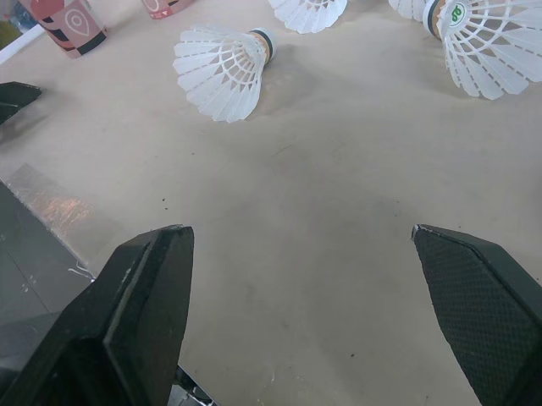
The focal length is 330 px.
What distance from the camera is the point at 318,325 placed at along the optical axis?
4.94 inches

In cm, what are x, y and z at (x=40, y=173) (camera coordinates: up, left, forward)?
(2.5, 19.1, 27.2)

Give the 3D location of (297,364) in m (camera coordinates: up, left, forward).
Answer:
(-0.058, -0.010, 0.120)

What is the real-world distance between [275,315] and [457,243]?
3.06 inches

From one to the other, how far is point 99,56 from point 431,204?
0.426 metres

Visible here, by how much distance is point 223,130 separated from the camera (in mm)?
221

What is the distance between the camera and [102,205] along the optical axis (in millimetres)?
218

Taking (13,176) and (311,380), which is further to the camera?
(13,176)

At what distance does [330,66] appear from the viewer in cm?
22.6

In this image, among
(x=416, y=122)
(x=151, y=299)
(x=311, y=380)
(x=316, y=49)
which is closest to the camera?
(x=151, y=299)

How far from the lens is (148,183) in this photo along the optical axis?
0.214m

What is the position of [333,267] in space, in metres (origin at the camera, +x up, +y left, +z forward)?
(-0.026, -0.026, 0.137)

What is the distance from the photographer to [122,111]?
292 mm

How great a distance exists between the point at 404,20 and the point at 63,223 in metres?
0.269

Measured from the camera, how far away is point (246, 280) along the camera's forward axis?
145 millimetres

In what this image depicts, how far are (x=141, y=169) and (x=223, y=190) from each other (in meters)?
0.076

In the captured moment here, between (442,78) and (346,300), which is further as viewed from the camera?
(442,78)

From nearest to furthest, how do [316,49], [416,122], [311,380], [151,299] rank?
[151,299] < [311,380] < [416,122] < [316,49]

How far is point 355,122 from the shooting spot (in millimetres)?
187

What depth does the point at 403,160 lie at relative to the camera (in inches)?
6.31

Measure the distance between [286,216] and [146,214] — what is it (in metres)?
0.089

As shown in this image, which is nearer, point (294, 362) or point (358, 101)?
point (294, 362)

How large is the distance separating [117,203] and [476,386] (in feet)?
0.677
